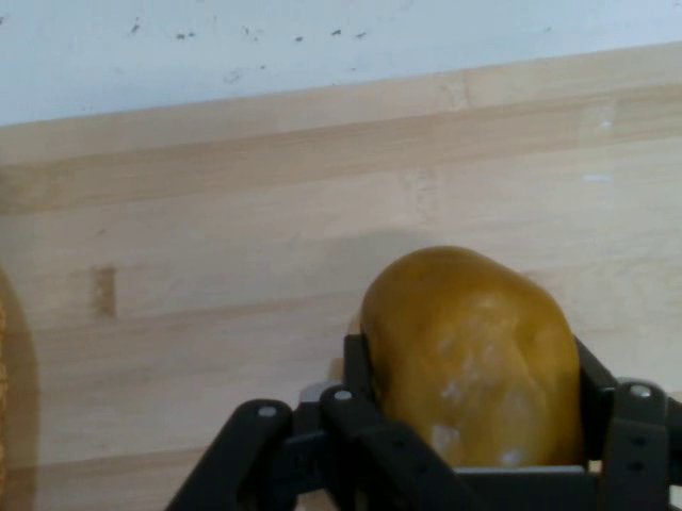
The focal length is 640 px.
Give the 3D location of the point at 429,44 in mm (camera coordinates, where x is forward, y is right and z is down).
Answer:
(296, 40, -97)

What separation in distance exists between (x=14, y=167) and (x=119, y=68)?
0.072 metres

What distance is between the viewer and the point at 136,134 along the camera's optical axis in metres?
0.264

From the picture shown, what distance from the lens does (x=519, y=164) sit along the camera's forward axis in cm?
24.9

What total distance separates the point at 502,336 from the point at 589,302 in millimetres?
92

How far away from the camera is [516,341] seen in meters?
0.150

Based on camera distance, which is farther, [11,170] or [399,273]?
[11,170]

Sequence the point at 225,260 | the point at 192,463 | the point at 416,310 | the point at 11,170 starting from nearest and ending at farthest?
the point at 416,310, the point at 192,463, the point at 225,260, the point at 11,170

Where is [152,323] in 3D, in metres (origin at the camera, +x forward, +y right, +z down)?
(0.233, -0.068, 0.025)

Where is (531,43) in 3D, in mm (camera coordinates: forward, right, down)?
(292, 85, -95)

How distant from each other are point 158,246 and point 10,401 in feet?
0.240

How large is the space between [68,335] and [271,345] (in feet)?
0.240

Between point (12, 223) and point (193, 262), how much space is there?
0.246ft

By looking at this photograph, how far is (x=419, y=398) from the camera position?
144mm

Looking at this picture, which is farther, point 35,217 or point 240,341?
point 35,217

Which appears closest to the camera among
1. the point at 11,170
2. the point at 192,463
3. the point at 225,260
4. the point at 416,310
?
the point at 416,310

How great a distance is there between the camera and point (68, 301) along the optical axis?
0.781 feet

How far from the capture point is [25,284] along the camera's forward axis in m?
0.242

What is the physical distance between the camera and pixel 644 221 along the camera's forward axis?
23.7 cm

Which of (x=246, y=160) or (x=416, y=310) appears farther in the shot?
(x=246, y=160)

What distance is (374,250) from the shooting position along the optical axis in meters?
0.239

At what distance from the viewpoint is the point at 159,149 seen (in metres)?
0.261
